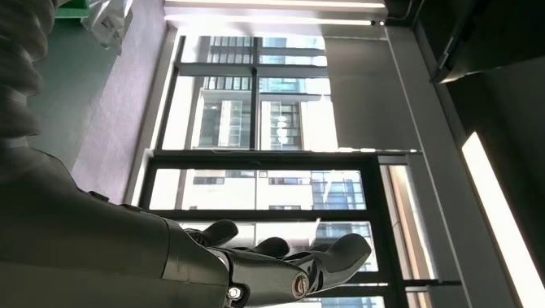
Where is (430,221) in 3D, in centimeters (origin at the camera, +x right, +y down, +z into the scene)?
(149.4, 63.7, 327.9)

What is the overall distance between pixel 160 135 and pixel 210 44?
177.7cm

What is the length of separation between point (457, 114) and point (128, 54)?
325.7 cm

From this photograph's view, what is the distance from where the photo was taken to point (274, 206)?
349.4 cm

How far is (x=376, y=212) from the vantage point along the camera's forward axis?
11.244ft

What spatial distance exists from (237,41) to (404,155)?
2.836 m

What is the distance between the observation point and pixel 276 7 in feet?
14.343

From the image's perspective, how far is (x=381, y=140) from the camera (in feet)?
12.418

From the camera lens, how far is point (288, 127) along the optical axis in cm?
420.3

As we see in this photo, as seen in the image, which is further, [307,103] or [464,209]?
[307,103]

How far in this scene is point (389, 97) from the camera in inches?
163.38

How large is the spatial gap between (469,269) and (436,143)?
1.298m

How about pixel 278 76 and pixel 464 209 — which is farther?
pixel 278 76

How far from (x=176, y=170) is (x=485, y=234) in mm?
3007

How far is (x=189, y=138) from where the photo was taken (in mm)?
4065

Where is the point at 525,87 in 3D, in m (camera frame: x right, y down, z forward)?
(2.182, -0.577, 2.972)

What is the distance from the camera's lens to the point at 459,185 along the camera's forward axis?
330.4cm

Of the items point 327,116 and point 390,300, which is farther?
point 327,116

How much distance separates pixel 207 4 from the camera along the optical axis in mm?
4288

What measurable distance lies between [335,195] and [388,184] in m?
0.615

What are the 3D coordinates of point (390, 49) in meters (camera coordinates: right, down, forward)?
(1.525, -1.343, 4.479)
